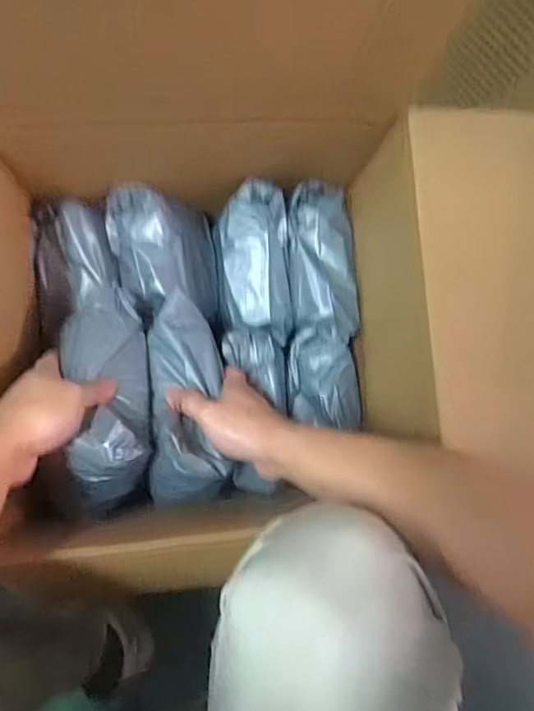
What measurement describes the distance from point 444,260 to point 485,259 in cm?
3.7

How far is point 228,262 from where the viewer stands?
60.3cm

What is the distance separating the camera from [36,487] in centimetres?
48.8

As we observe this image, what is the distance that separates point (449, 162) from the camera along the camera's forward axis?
0.45 metres

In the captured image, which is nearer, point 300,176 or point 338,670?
point 338,670

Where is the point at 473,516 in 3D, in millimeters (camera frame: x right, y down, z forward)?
(122, 95, 313)

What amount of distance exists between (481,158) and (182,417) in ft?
1.12

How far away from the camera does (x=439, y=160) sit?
1.459 ft

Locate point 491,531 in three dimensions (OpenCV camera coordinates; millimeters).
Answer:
(129, 101, 306)

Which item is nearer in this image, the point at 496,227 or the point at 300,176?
the point at 496,227

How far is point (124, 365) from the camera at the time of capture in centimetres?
49.5

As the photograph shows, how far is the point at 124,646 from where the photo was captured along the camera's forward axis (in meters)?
0.65

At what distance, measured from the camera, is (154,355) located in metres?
0.52

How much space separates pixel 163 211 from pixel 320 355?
0.23 m

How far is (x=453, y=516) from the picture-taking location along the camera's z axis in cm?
32.1

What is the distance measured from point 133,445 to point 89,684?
0.38 meters

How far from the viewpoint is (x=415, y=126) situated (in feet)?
1.47

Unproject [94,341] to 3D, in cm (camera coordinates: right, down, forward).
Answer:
(-15.9, -1.3, 48.8)

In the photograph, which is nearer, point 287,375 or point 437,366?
point 437,366

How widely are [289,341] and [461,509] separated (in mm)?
318

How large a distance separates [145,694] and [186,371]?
0.43 meters

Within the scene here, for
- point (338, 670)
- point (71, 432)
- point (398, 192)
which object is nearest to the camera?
point (338, 670)

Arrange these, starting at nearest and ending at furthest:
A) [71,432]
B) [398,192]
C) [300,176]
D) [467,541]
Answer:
[467,541], [71,432], [398,192], [300,176]
